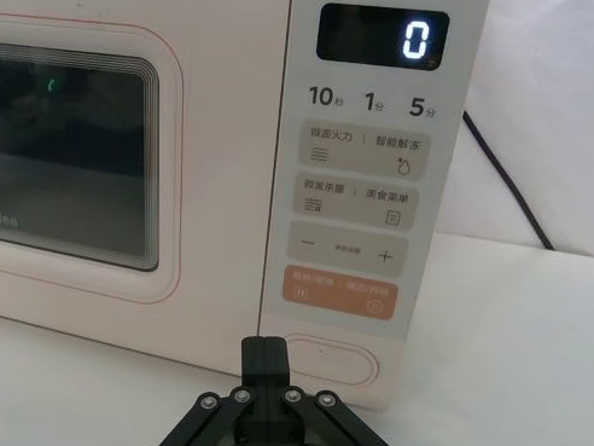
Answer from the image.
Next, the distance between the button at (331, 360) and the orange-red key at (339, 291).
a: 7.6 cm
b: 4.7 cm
b
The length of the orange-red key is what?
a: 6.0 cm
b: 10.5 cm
a
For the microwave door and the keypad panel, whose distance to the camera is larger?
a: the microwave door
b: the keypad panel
a
